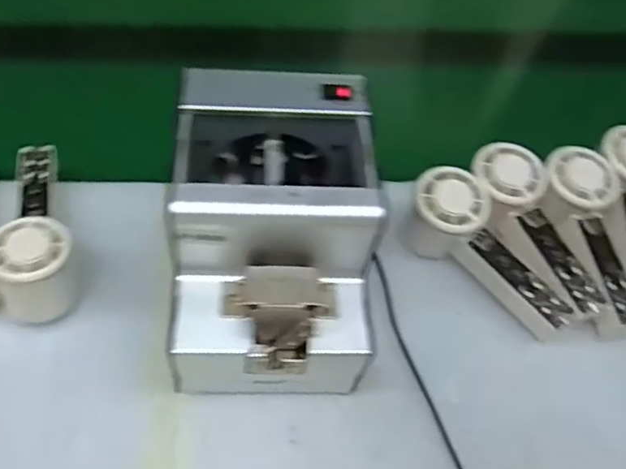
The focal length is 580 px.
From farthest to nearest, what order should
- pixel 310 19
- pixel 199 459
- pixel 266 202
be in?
pixel 310 19 → pixel 199 459 → pixel 266 202

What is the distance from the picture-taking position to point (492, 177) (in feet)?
1.538

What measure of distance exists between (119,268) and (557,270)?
0.335m

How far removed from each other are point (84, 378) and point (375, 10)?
68.4 centimetres

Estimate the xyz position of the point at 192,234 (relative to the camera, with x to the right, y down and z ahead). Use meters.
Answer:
(-0.071, 0.000, 0.331)

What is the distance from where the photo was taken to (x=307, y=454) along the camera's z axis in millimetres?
390

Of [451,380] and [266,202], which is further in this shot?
[451,380]

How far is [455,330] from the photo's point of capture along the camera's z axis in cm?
46.3

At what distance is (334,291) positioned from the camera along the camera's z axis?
1.208ft

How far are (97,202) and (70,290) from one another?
0.075 metres

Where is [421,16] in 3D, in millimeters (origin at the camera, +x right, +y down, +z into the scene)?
(162, -330, 882)

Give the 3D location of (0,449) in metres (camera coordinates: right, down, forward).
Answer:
(-0.208, 0.143, 0.371)

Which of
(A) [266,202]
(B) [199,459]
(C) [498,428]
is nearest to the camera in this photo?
(A) [266,202]

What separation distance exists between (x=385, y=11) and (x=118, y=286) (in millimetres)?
626

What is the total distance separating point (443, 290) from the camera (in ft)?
1.575

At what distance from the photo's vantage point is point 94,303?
431mm

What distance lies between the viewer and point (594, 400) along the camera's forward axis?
1.470 feet

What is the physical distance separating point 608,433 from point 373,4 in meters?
0.661

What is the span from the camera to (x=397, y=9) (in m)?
0.867

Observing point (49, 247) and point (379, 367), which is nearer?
point (49, 247)

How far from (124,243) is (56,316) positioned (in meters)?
0.075

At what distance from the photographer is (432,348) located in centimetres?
45.7
